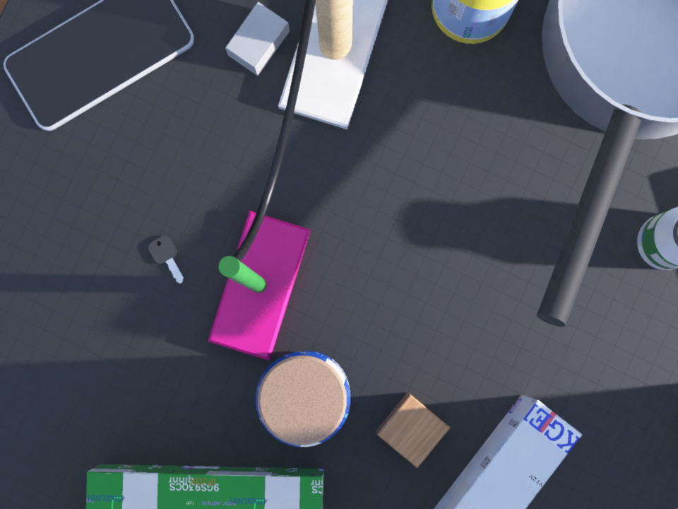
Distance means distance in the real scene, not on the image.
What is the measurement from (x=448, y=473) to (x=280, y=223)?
240 millimetres

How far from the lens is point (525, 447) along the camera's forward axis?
3.016 feet

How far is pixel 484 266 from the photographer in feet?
3.336

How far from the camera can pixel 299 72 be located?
0.789m

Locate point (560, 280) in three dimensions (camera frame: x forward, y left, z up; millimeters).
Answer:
(896, -158, -18)

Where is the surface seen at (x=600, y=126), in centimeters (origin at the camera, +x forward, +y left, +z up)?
(101.3, -21.0, 10.3)

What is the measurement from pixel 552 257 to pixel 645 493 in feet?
0.662

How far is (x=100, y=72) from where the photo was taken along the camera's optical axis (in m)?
1.021

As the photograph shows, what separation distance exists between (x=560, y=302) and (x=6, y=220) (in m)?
0.451

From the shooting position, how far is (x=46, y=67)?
102.1cm

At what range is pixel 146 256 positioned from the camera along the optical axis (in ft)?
3.343

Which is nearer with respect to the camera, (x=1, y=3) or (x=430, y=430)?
(x=430, y=430)

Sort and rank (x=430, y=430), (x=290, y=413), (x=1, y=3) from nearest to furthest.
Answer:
(x=290, y=413) → (x=430, y=430) → (x=1, y=3)

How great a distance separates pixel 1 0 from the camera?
1982 mm

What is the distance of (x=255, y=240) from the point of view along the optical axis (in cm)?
100.4

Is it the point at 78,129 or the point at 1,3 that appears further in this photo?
the point at 1,3

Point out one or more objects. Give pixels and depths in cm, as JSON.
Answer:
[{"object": "phone", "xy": [95, 56], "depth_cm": 102.2}, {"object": "jar", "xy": [303, 399], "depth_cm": 90.6}]

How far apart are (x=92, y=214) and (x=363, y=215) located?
0.219 meters
